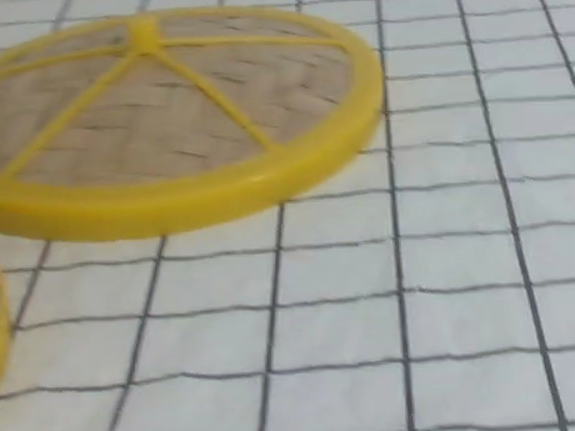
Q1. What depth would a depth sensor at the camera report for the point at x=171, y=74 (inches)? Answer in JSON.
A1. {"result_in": 21.1}

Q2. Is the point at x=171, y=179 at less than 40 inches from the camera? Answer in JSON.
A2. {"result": true}

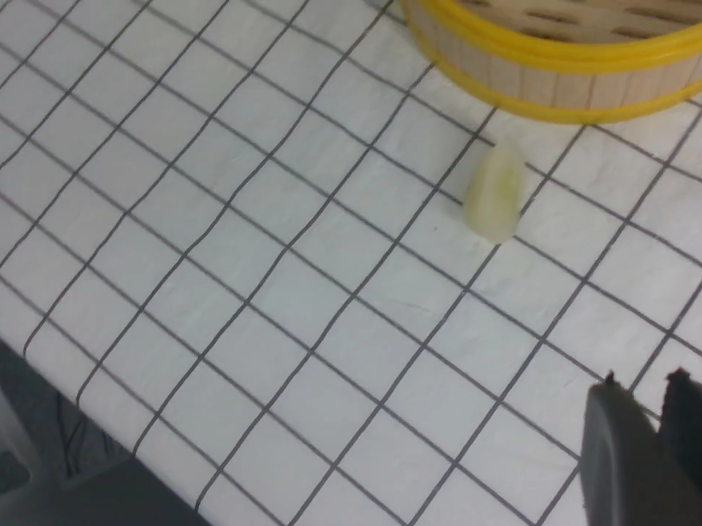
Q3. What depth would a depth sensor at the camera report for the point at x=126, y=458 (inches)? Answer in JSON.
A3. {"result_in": 18.4}

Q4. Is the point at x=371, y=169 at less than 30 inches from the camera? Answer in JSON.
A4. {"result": true}

